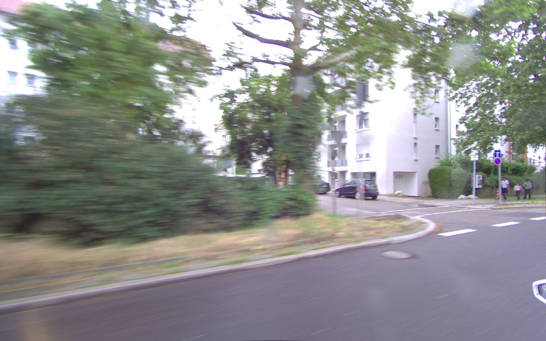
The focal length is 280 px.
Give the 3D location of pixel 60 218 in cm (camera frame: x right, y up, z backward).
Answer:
(-317, -66, -414)

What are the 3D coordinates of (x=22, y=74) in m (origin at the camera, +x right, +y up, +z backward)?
(-3.55, 1.33, -3.94)

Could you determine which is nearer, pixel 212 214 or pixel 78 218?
pixel 78 218

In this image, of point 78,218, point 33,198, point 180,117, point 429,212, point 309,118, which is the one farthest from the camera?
point 429,212

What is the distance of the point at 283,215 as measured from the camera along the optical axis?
22.2ft

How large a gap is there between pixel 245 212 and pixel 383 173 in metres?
19.9

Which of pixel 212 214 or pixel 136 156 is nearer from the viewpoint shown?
pixel 136 156

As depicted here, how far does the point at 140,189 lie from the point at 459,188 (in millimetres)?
25604

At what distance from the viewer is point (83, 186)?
4248 millimetres

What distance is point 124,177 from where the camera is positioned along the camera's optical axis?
4634mm

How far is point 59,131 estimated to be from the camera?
4254mm

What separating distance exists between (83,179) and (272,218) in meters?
3.71

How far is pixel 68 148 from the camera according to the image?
4.21 meters

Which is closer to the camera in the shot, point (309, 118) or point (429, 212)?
point (309, 118)

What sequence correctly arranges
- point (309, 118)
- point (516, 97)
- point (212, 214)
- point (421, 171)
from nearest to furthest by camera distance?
point (212, 214) < point (309, 118) < point (516, 97) < point (421, 171)

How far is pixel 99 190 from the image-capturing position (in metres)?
4.41

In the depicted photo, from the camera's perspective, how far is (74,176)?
4.42m

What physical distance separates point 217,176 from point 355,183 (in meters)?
3.37

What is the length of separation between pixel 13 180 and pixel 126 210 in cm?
150

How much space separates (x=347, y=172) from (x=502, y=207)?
1440 centimetres

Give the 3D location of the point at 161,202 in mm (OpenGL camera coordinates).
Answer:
(-2012, -508, -4936)

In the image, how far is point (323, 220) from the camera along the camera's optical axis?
263 inches

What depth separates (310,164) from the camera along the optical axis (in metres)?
7.32
